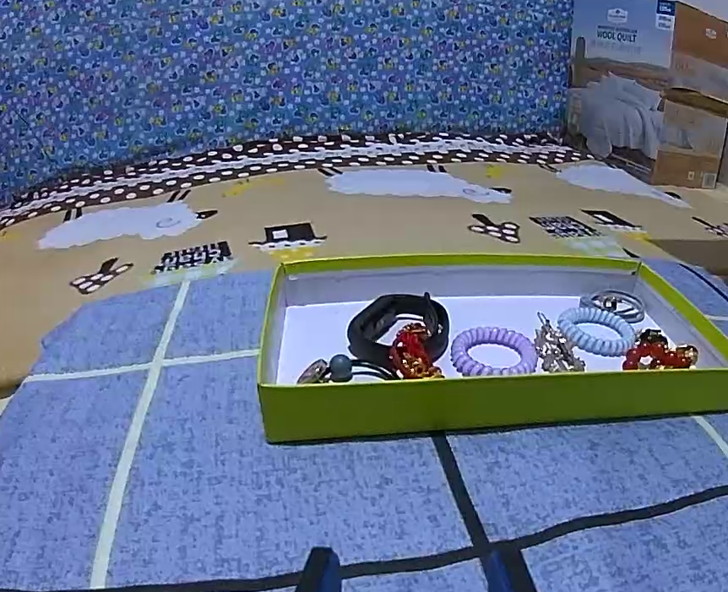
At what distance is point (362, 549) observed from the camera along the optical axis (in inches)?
7.18

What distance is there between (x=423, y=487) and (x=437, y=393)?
1.74 inches

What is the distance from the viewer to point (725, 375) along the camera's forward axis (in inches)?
9.60

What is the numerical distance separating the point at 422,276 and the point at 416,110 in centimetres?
116.2

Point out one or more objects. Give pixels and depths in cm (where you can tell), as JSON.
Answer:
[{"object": "red bracelet", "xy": [660, 352]}, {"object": "green tray", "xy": [504, 413], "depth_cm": 24.2}, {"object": "purple coil", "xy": [493, 352], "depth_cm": 30.8}, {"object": "blue coil", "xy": [599, 331], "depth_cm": 33.2}, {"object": "black band", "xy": [399, 320]}, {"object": "blue cloth", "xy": [251, 489], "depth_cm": 21.5}]

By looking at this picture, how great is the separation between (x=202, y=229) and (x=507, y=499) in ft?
2.26

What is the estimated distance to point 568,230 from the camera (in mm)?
761

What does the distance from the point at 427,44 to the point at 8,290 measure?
3.870 feet

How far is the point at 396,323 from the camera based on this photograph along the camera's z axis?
1.113 feet

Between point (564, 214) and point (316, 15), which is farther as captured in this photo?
point (316, 15)

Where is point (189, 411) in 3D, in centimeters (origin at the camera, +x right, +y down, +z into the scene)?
(-9.6, 5.9, 26.7)

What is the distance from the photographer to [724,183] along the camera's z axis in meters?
1.25

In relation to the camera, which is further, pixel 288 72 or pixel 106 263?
pixel 288 72

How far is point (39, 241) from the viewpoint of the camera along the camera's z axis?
0.83 m

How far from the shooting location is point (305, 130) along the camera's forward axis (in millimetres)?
1365

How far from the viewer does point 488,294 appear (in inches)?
14.98

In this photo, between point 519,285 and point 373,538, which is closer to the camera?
point 373,538

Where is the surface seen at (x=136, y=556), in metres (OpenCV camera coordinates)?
(-0.097, 0.100, 0.179)
